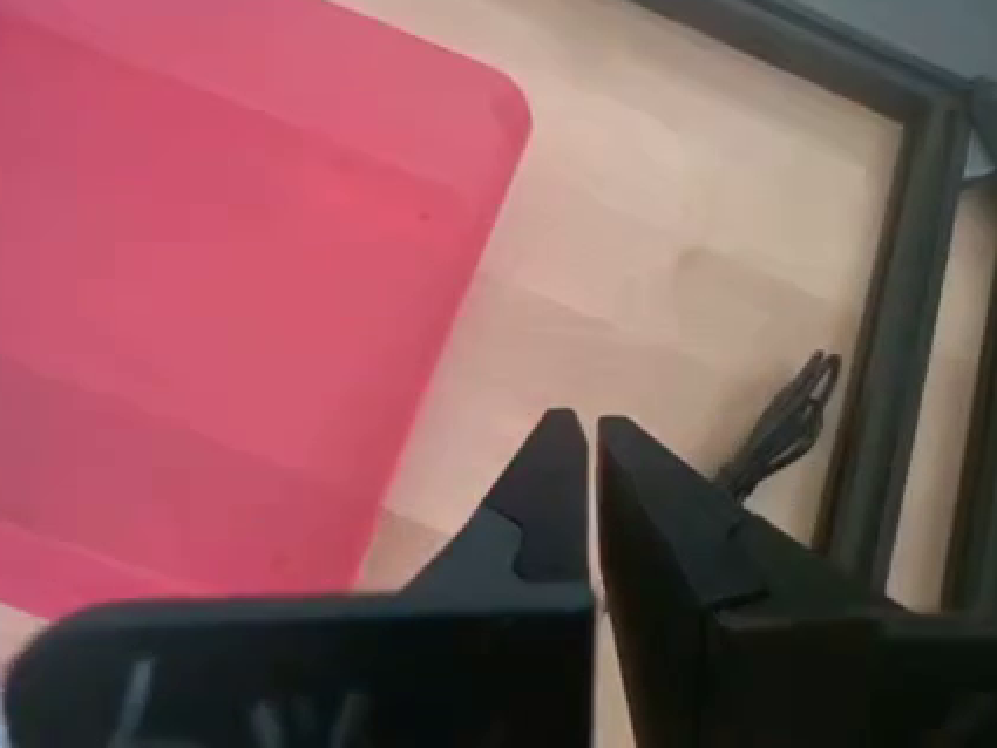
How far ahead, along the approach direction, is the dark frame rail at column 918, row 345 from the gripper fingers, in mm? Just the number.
176
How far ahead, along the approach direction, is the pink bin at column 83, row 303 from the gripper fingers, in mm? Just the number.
146
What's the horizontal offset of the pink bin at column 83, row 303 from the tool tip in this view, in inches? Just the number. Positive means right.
-6.4
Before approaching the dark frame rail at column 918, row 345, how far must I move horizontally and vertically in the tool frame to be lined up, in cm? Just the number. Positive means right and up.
[14.0, -5.6]
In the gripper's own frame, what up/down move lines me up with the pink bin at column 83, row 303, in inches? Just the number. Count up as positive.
-1.1
